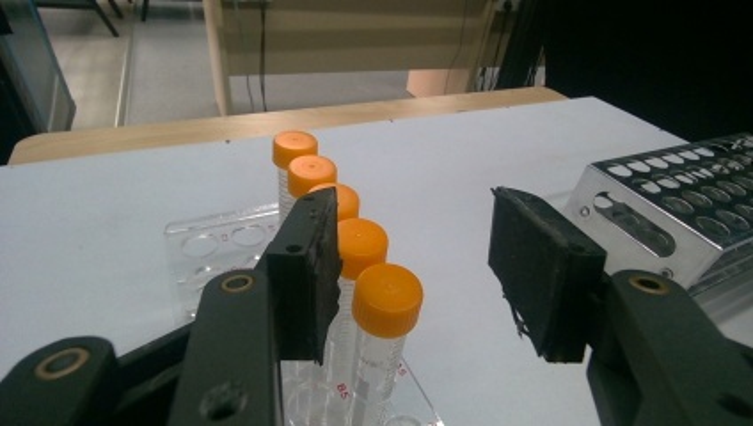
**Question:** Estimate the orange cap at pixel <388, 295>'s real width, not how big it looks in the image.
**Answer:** 20 mm.

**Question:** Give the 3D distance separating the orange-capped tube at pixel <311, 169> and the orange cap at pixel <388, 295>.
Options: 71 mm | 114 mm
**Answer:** 71 mm

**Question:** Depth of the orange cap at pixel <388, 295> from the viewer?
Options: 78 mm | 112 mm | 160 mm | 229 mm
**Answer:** 112 mm

